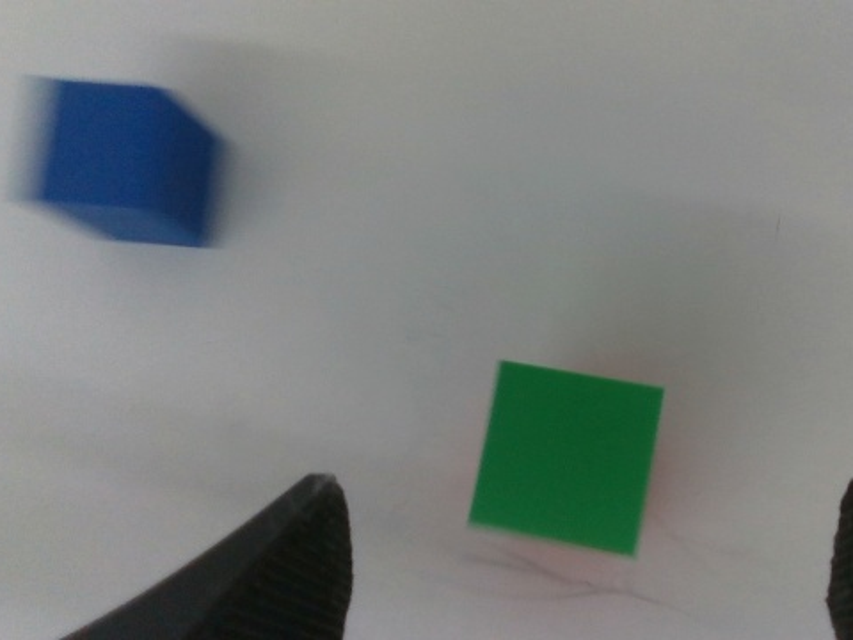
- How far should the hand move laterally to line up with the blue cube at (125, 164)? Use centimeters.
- Around 17.3 centimeters left.
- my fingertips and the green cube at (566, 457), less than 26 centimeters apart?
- Yes
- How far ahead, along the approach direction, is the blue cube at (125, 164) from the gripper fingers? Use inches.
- Still 8.5 inches.
